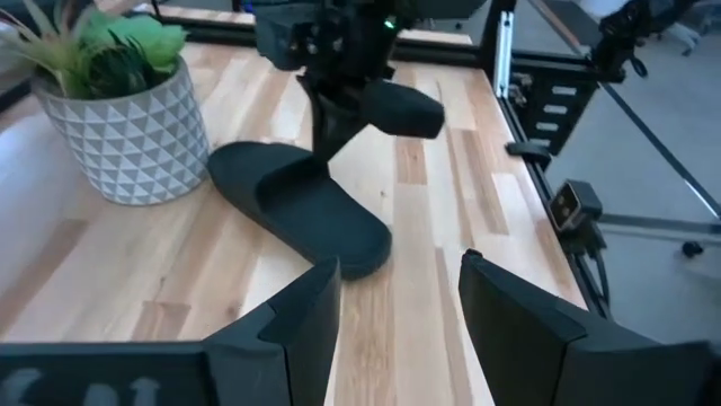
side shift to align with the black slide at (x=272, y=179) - left by 10.1 cm
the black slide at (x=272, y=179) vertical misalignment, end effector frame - down by 4.2 cm
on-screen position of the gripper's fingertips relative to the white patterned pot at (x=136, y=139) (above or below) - below
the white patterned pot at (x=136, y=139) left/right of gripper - left
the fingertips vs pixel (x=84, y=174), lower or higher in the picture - lower
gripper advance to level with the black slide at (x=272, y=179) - 24.8 cm
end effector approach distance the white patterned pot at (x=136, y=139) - 24.6 cm
